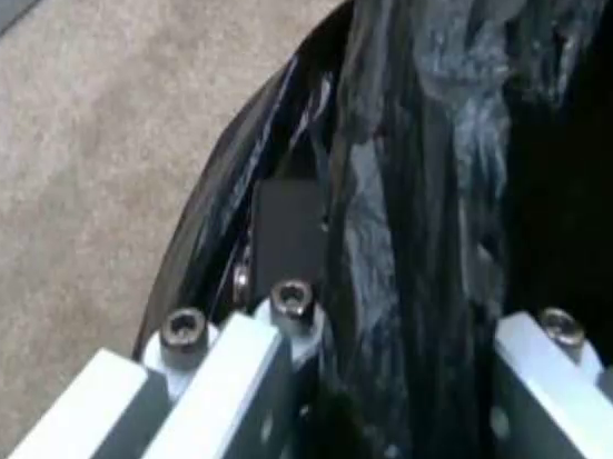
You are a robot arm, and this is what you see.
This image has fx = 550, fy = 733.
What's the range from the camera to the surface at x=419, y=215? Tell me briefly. It's roughly 9.1 centimetres from the lens.
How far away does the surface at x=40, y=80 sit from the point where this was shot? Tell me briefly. Its depth is about 50.3 centimetres.
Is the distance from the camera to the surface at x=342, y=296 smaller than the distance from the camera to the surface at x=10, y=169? Yep.
